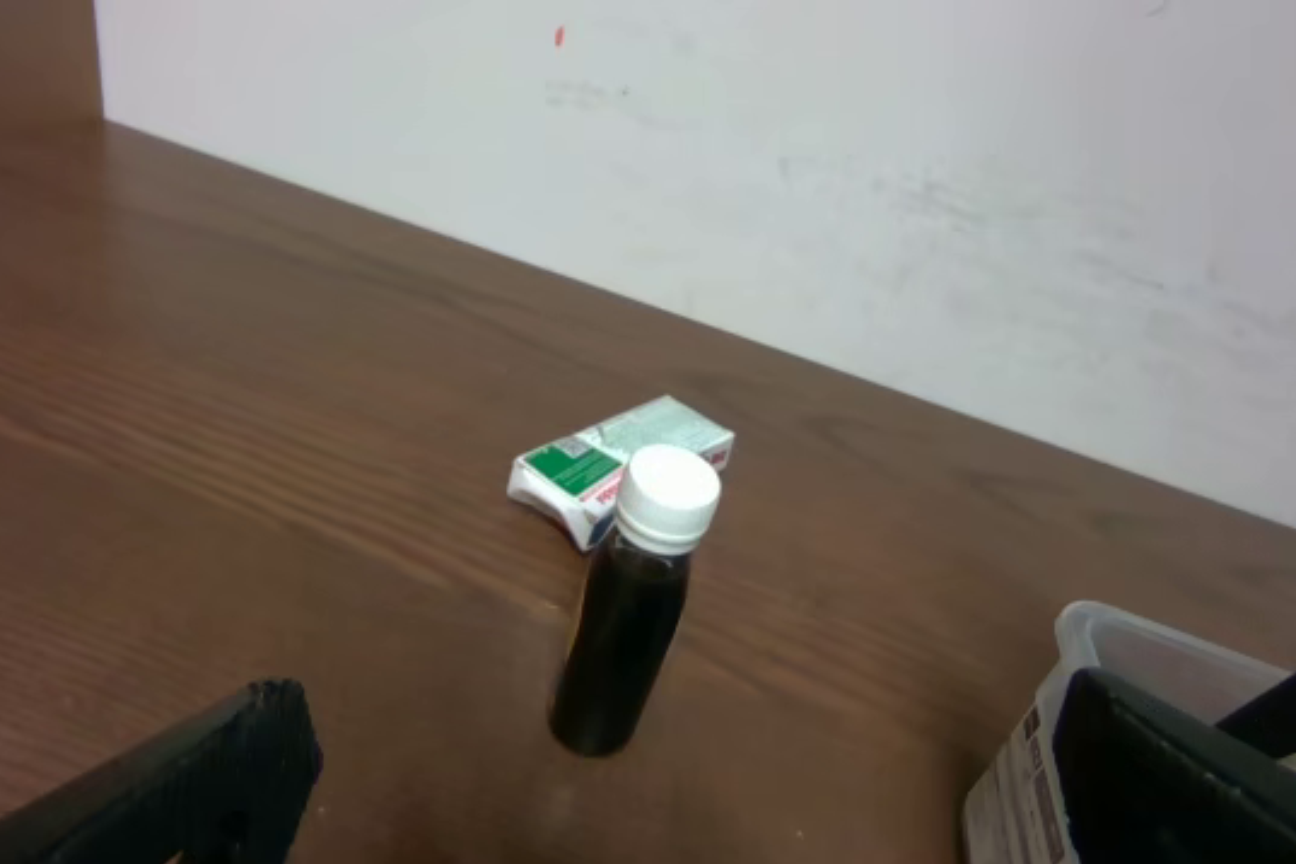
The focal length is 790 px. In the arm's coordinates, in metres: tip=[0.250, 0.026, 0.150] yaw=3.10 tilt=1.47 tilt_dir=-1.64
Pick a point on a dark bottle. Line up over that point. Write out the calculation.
Dark bottle: at (623, 614)
Where the gripper would land: below the image
Offset right in the image: about 0.015 m
Offset up in the image: about 0.114 m
Image right, in the arm's axes = (cos(yaw), sin(yaw)) = (cos(3.10), sin(3.10)) = (-0.999, 0.042)
Image up, in the arm's axes = (-sin(yaw), cos(yaw)) = (-0.042, -0.999)
Move = offset right * image right + offset up * image up = 0.015 * (-0.999, 0.042) + 0.114 * (-0.042, -0.999) = (-0.020, -0.113) m
Goal = tip + move = (0.250, 0.026) + (-0.020, -0.113) = (0.230, -0.087) m
Distance to move = sqrt((-0.020)^2 + (-0.113)^2) = 0.115 m
Lined up already (within 0.02 m)? 0.115 >= 0.02, so no
